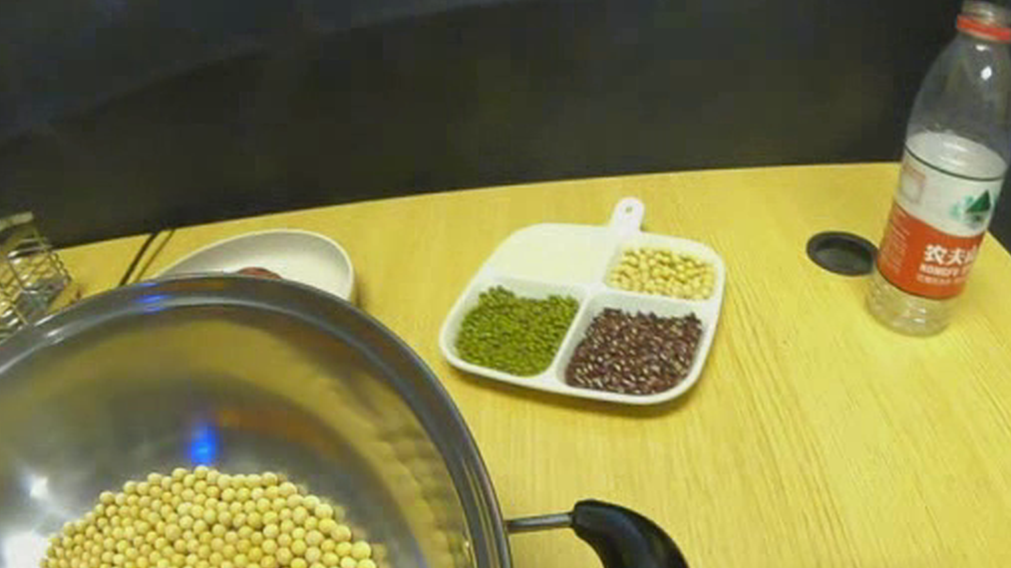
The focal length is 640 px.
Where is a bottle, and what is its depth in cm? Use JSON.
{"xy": [960, 142], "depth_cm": 29.0}
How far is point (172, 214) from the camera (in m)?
0.59
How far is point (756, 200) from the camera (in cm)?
53.4
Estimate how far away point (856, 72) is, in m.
0.52
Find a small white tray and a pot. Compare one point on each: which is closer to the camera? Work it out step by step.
Small white tray: pixel (551, 262), depth ≈ 44.4 cm
Pot: pixel (224, 371), depth ≈ 22.0 cm
Compare the depths: 22.0 < 44.4
Closer: pot
